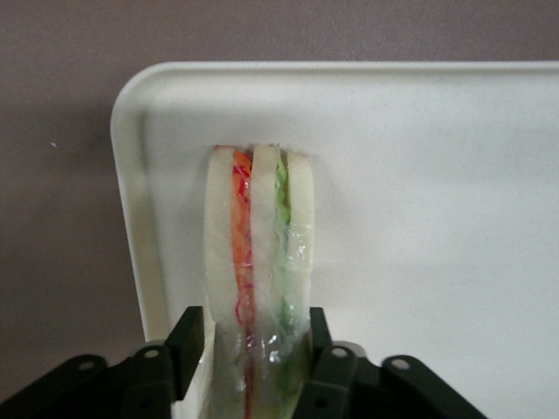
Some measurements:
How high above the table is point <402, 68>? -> approximately 0 inches
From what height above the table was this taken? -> approximately 7 inches
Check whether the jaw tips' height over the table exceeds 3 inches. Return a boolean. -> false
